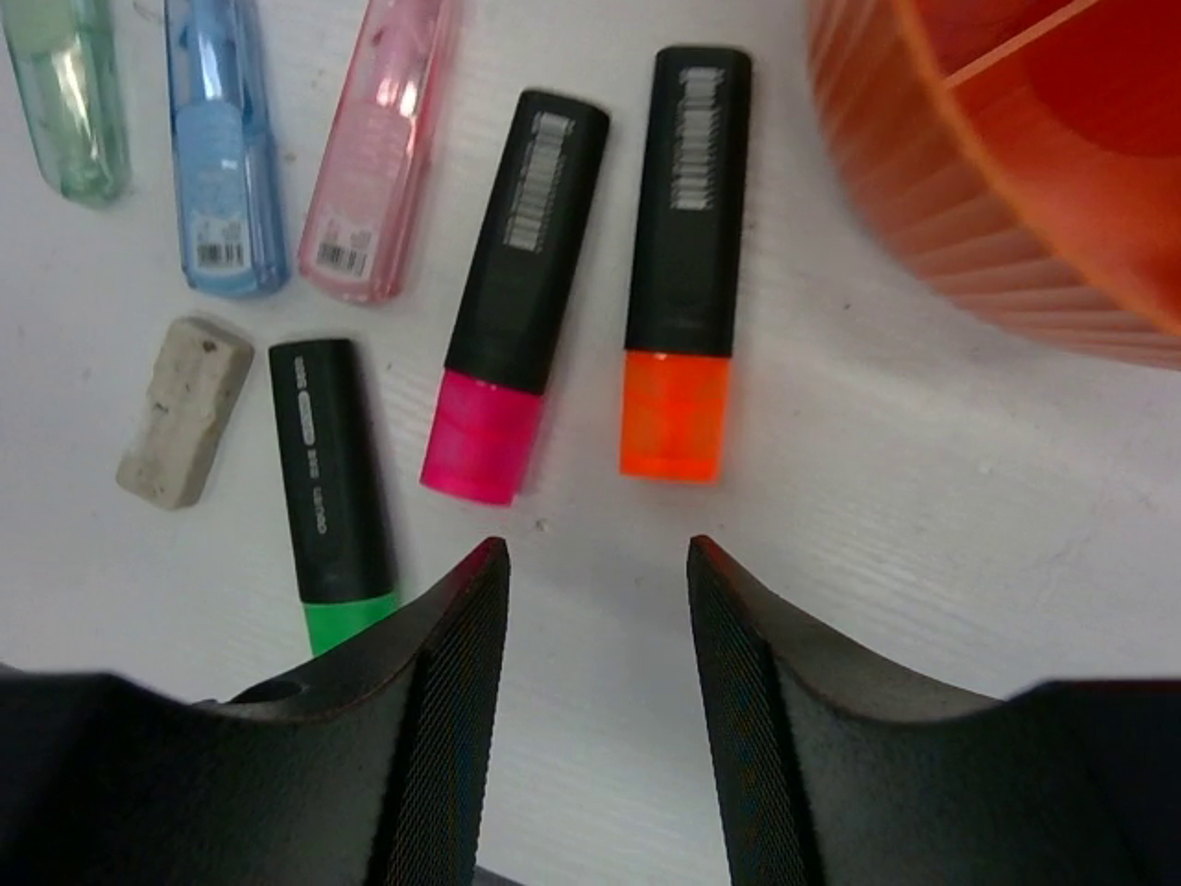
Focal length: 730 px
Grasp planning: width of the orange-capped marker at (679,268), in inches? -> ~1.0 inches
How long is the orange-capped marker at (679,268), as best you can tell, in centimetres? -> ~10.4 centimetres
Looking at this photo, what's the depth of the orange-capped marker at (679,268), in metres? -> ~0.176 metres
